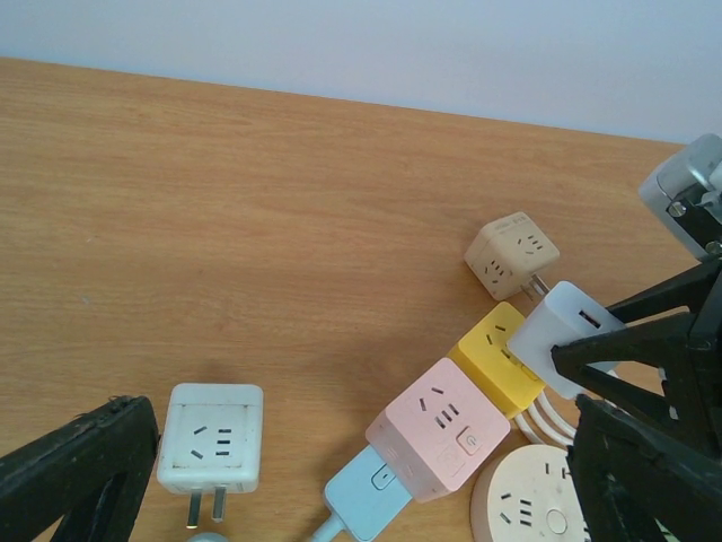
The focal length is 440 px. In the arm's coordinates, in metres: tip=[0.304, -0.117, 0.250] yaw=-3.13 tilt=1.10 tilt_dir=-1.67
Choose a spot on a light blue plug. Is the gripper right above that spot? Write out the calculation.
Light blue plug: at (364, 496)
Going straight down, the gripper lands at: (282, 533)
Error right in the picture ≈ 0.048 m
Error up in the picture ≈ 0.020 m
Picture right, in the arm's axes = (cos(yaw), sin(yaw)) = (cos(-3.13), sin(-3.13)) = (-1.000, -0.012)
Picture up, in the arm's axes = (-sin(yaw), cos(yaw)) = (0.012, -1.000)
Move = error right × picture right + error up × picture up = 0.048 × (-1.000, -0.012) + 0.020 × (0.012, -1.000) = (-0.048, -0.021) m
Target = tip + move = (0.304, -0.117) + (-0.048, -0.021) = (0.256, -0.138) m
Distance to move = √((-0.048)² + (-0.021)²) = 0.052 m
Lined up (within 0.02 m)? 0.052 ≥ 0.02, so no
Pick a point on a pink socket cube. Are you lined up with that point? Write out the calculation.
Pink socket cube: at (437, 431)
Going straight down, the gripper lands at: (282, 533)
Error right in the picture ≈ 0.079 m
Error up in the picture ≈ 0.047 m
Picture right, in the arm's axes = (cos(yaw), sin(yaw)) = (cos(-3.13), sin(-3.13)) = (-1.000, -0.012)
Picture up, in the arm's axes = (-sin(yaw), cos(yaw)) = (0.012, -1.000)
Move = error right × picture right + error up × picture up = 0.079 × (-1.000, -0.012) + 0.047 × (0.012, -1.000) = (-0.078, -0.048) m
Target = tip + move = (0.304, -0.117) + (-0.078, -0.048) = (0.226, -0.165) m
Distance to move = √((-0.078)² + (-0.048)²) = 0.092 m
Lined up (within 0.02 m)? 0.092 ≥ 0.02, so no
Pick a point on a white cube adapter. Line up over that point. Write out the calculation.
White cube adapter: at (568, 316)
Going straight down, the gripper lands at: (282, 533)
Error right in the picture ≈ 0.135 m
Error up in the picture ≈ 0.094 m
Picture right, in the arm's axes = (cos(yaw), sin(yaw)) = (cos(-3.13), sin(-3.13)) = (-1.000, -0.012)
Picture up, in the arm's axes = (-sin(yaw), cos(yaw)) = (0.012, -1.000)
Move = error right × picture right + error up × picture up = 0.135 × (-1.000, -0.012) + 0.094 × (0.012, -1.000) = (-0.134, -0.096) m
Target = tip + move = (0.304, -0.117) + (-0.134, -0.096) = (0.170, -0.213) m
Distance to move = √((-0.134)² + (-0.096)²) = 0.165 m
Lined up before moving (within 0.02 m)? 0.165 ≥ 0.02, so no
